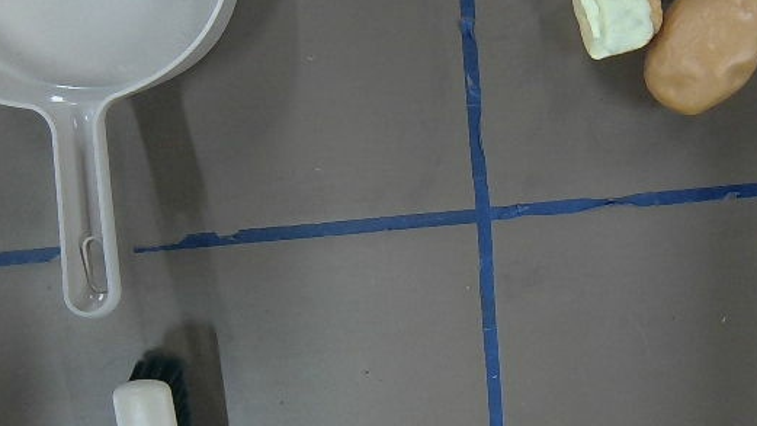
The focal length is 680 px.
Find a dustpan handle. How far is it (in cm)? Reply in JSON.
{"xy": [77, 124], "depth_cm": 41.2}
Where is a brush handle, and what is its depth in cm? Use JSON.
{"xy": [146, 415], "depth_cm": 44.6}
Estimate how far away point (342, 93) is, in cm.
46.6
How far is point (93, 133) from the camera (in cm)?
40.6
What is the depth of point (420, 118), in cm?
46.9
